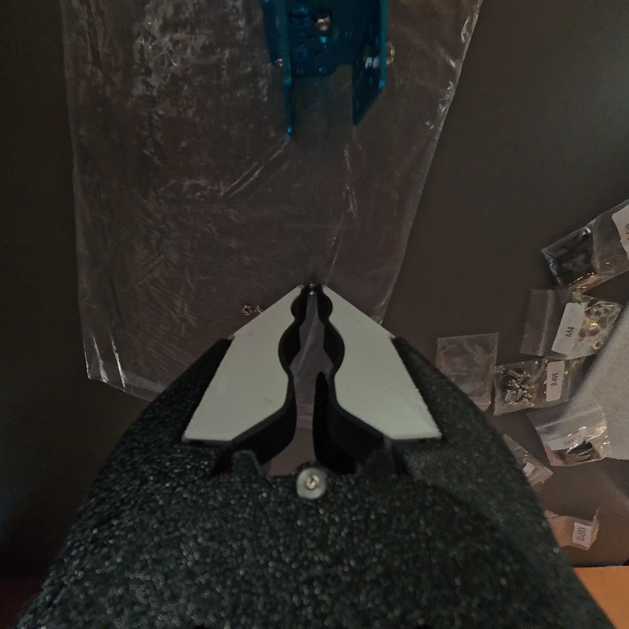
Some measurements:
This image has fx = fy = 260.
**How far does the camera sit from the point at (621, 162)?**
Around 5.4in

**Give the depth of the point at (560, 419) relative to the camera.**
Around 7.1in

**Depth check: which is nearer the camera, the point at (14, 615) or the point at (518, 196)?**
The point at (518, 196)

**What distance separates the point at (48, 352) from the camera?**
Around 6.4in

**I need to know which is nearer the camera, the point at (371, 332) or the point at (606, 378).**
The point at (371, 332)

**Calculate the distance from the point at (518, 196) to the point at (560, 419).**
Around 6.0in

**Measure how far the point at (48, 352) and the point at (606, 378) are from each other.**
Around 14.0in

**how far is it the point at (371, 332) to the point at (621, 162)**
Around 6.7in

